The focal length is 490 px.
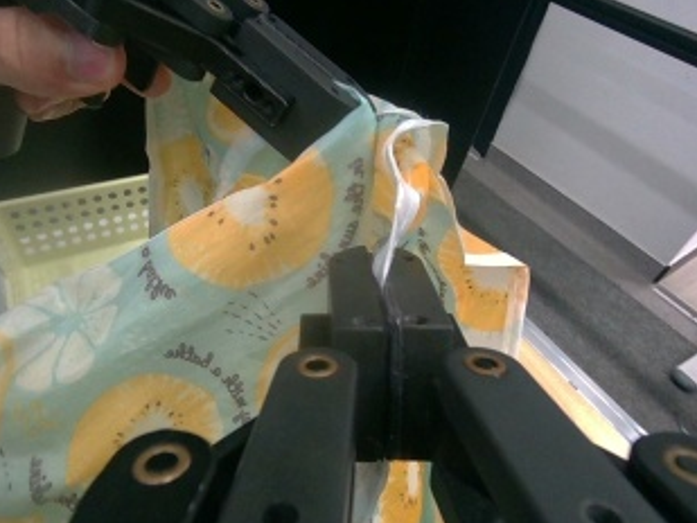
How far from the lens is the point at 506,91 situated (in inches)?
71.11

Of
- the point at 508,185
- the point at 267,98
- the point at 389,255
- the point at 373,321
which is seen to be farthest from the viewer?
the point at 508,185

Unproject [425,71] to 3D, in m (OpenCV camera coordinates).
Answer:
(0.221, -0.554, 1.430)

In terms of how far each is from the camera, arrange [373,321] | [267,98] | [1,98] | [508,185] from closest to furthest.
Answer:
[373,321] → [267,98] → [1,98] → [508,185]

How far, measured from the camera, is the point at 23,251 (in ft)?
1.576

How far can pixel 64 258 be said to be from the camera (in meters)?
0.507

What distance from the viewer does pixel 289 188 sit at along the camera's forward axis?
12.5 cm

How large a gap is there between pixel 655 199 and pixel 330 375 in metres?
1.759

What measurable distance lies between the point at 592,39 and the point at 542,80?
20.6 cm

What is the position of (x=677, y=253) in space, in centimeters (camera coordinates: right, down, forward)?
(101.4, -2.5, 155.1)

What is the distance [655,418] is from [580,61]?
1.069 m

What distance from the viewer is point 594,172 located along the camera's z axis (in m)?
1.663

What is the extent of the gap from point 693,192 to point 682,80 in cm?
32.1

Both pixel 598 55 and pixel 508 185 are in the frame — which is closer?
pixel 598 55

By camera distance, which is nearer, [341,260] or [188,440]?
[188,440]

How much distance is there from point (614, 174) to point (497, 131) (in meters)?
0.475

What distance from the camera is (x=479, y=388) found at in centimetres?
6.6

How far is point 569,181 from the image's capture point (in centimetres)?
174.8

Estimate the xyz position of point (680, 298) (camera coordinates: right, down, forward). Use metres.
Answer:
(1.050, 0.118, 1.596)

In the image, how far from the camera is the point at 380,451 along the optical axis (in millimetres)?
83

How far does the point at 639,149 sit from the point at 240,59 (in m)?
1.698

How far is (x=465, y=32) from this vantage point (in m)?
1.294

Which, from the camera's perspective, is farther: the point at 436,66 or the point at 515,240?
the point at 515,240
